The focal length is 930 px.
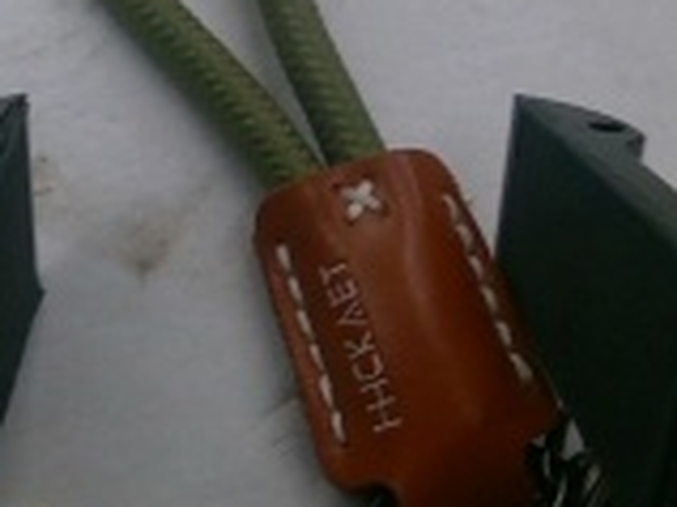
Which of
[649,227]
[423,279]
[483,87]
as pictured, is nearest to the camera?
[649,227]

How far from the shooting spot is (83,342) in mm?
103

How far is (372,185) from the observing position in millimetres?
103

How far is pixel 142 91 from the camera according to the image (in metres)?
0.117

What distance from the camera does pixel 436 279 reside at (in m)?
0.099

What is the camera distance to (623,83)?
13.4cm

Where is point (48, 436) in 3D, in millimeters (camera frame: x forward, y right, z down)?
(98, -31, 20)

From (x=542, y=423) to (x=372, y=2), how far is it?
6.3 cm

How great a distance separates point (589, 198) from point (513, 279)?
0.019m

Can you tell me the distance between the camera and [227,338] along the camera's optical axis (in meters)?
0.107

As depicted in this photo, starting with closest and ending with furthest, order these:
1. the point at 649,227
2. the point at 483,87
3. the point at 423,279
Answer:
the point at 649,227 → the point at 423,279 → the point at 483,87

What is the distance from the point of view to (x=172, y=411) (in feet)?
0.336

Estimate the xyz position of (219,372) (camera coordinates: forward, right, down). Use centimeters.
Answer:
(10.5, -1.4, 1.3)

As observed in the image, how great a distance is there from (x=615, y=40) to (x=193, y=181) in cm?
6.5

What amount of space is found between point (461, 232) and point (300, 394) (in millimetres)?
24

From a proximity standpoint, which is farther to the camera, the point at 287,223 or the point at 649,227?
the point at 287,223

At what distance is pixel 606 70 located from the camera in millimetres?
134

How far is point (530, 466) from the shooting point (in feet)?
0.316

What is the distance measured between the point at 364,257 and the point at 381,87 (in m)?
0.034

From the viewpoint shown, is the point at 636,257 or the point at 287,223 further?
the point at 287,223

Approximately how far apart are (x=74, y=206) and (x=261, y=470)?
0.123 ft

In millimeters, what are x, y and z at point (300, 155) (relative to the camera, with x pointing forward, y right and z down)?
(112, -5, -12)
